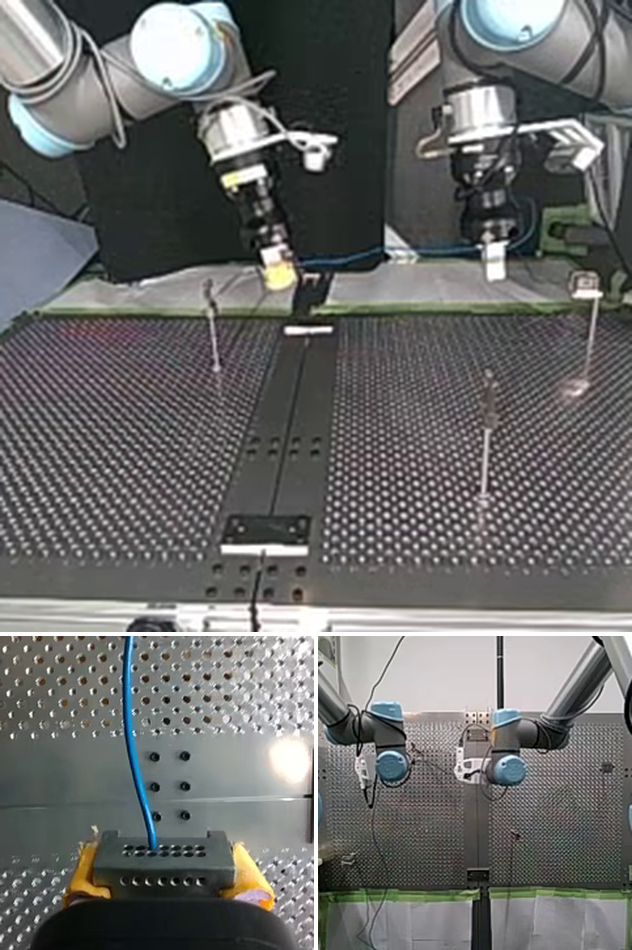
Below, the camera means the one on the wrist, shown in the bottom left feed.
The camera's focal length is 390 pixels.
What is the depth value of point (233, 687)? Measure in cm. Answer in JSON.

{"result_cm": 38.8}

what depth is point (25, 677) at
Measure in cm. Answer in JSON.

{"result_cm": 38.2}

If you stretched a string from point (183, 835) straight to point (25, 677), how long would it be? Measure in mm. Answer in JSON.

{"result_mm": 220}

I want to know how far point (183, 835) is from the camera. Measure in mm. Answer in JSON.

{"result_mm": 407}

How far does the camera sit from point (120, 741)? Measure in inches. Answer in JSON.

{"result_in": 15.5}

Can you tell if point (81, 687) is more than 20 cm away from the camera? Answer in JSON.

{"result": true}

